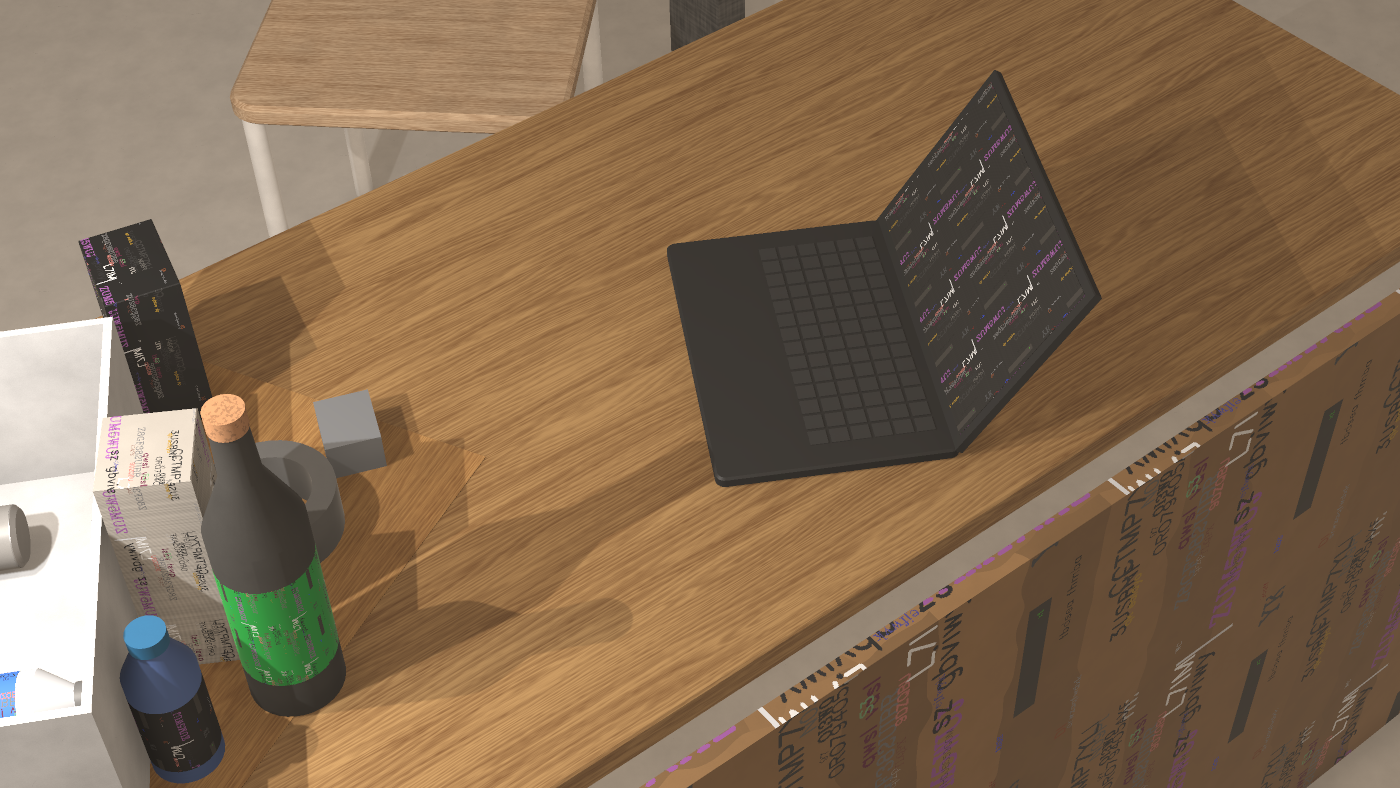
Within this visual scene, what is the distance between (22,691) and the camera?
57.05 inches

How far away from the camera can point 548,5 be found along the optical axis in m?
2.610

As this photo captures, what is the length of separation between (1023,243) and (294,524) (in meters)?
0.675

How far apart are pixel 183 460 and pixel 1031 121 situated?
3.284ft

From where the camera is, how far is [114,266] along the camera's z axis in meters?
1.642

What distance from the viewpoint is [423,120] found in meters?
2.449

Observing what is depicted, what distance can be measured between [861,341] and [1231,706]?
54.0cm

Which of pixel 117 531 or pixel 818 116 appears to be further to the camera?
pixel 818 116

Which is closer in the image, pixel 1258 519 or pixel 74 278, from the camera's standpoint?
pixel 1258 519

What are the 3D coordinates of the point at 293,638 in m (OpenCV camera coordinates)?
(-0.302, 0.182, 1.439)

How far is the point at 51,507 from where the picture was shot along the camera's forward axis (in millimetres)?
1659

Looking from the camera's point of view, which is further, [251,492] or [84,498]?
[84,498]

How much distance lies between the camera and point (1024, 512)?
256.0cm

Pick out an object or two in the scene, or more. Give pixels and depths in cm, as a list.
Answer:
- block [350, 433]: 166.6 cm

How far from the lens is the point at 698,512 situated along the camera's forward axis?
5.390 ft

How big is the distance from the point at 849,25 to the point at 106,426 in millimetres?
1032

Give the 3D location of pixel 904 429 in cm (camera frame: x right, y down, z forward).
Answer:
(17.8, 3.1, 168.9)

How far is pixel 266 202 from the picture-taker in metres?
2.579
